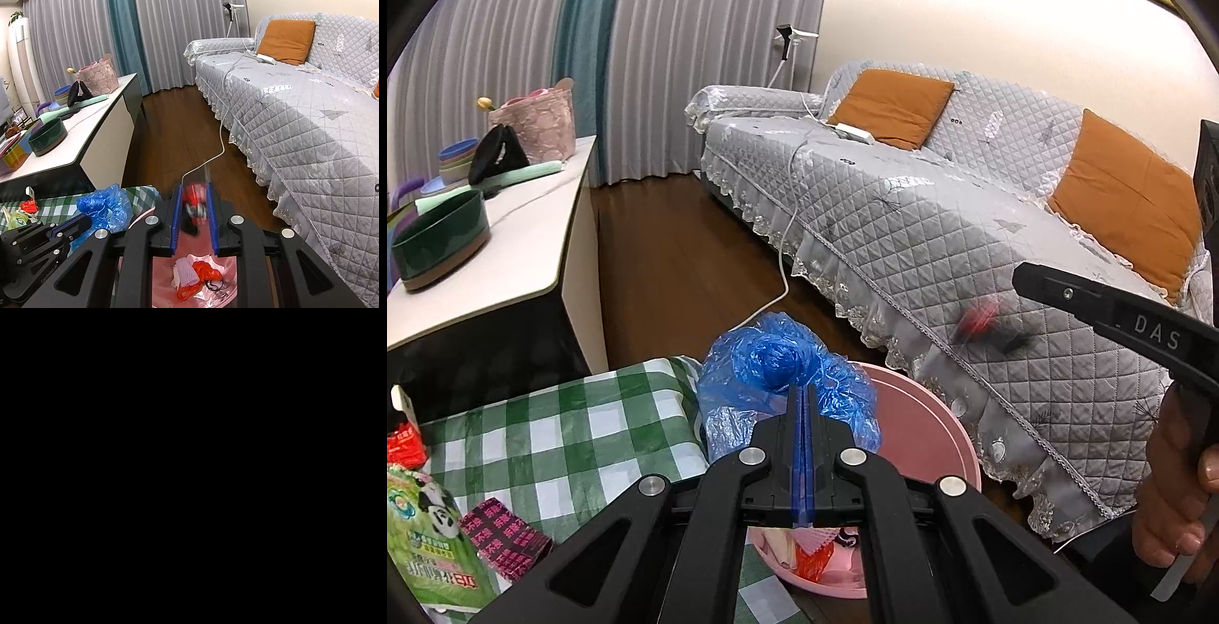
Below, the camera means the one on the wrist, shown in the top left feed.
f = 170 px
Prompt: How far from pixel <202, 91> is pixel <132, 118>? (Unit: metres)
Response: 0.679

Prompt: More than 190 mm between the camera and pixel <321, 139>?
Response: Yes

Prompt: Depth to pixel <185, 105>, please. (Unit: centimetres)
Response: 154.9

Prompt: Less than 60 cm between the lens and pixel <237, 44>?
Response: No

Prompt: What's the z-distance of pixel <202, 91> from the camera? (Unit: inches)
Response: 51.7

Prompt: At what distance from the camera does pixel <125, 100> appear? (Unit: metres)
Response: 0.794

